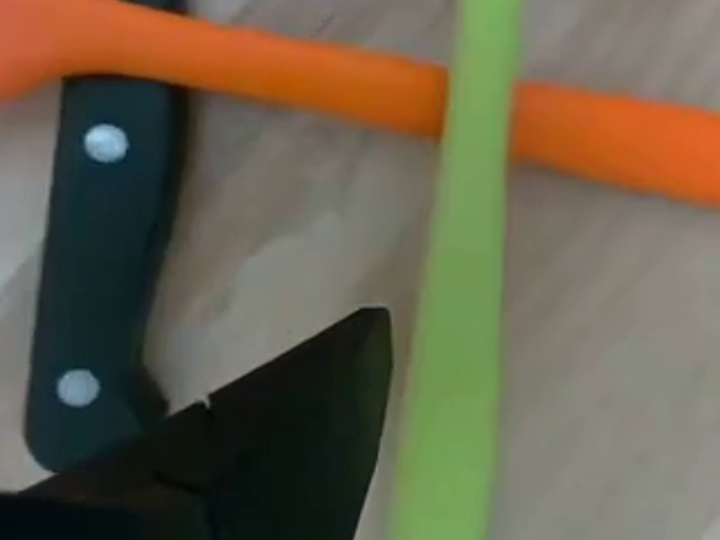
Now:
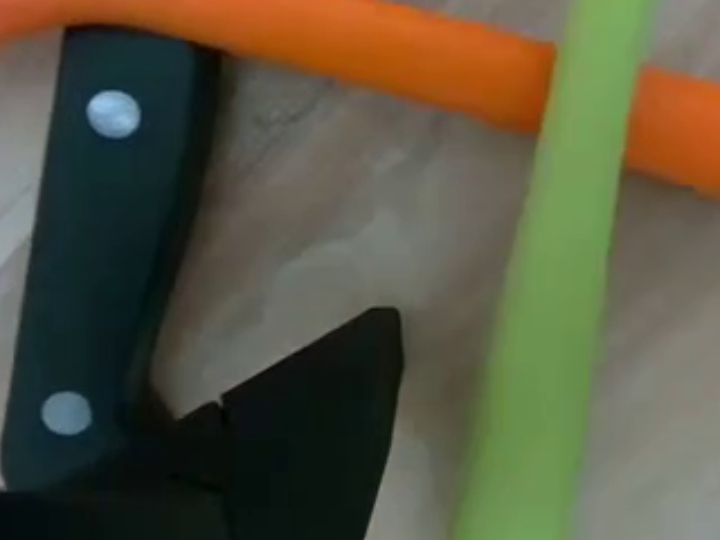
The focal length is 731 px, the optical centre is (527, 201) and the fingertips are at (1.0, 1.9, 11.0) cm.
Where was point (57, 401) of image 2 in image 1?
[70, 378]
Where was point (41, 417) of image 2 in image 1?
[57, 393]
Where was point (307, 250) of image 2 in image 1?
[264, 246]
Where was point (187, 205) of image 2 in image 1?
[167, 216]
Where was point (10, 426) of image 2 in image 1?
[31, 403]
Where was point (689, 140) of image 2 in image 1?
[565, 136]
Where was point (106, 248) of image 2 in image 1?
[105, 253]
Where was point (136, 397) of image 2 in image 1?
[134, 375]
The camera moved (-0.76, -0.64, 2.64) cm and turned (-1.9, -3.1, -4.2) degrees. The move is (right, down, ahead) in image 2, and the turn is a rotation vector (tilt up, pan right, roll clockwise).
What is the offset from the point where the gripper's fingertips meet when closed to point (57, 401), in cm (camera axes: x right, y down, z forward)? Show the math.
Same point in image 1: (70, 378)
Lens distortion: small
Corrected for the turn = (70, 378) rotated by (1.9, 3.1, 4.2) degrees = (116, 316)
Parallax in y = 316 - 401 = -85 px
Pixels from centre = 316 - 201 = 115 px
Depth = (focal length · move down - pixels from centre · move ahead) / parallax = (731 · (-0.64) - 115 · 2.64) / (-85) = (-467.84 - 303.6) / (-85) = -771.44 / (-85) = 9.1 cm
Right of the camera = (x - centre x) · depth / focal length = (57 - 527) · 9.1 / 731 = -5.9 cm
Down from the camera = (y - centre y) · depth / focal length = (401 - 201) · 9.1 / 731 = 2.5 cm
Offset = (right, down, depth) - fingertips = (-5.9, 2.5, 9.1) - (1.0, 1.9, 11.0) = (-6.9, 0.6, -1.9) cm
If I closed now, would that point be between the fingertips? no
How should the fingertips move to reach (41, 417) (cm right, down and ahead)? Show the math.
Same point in image 1: (57, 393)
Lens distortion: small
Corrected for the turn = (57, 393) rotated by (1.9, 3.1, 4.2) degrees = (103, 330)
Parallax in y = 330 - 417 = -87 px
Pixels from centre = 330 - 201 = 129 px
Depth = (focal length · move down - pixels from centre · move ahead) / parallax = (731 · (-0.64) - 129 · 2.64) / (-87) = (-467.84 - 340.56) / (-87) = -808.4 / (-87) = 9.3 cm
Right of the camera = (x - centre x) · depth / focal length = (41 - 527) · 9.3 / 731 = -6.2 cm
Down from the camera = (y - centre y) · depth / focal length = (417 - 201) · 9.3 / 731 = 2.7 cm
Offset = (right, down, depth) - fingertips = (-6.2, 2.7, 9.3) - (1.0, 1.9, 11.0) = (-7.2, 0.8, -1.7) cm
If I closed now, would that point be between the fingertips? no
